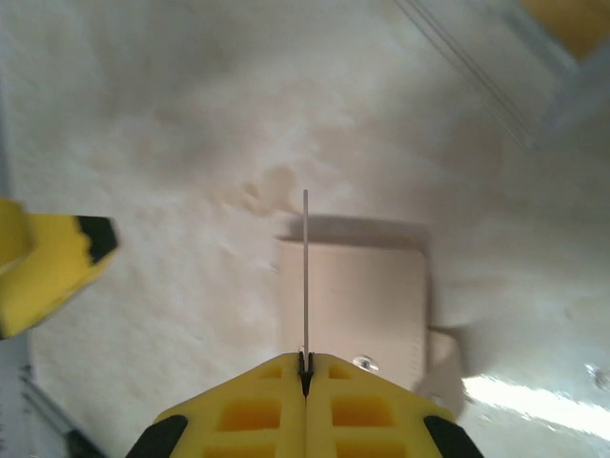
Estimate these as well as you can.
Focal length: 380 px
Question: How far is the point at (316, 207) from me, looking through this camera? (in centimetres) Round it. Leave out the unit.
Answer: 19

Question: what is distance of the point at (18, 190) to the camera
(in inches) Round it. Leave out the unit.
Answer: 20

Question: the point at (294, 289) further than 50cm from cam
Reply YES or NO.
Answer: NO

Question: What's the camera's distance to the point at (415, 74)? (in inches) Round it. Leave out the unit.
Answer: 6

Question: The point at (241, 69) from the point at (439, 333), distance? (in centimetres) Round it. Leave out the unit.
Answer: 17

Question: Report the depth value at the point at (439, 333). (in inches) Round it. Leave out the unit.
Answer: 6

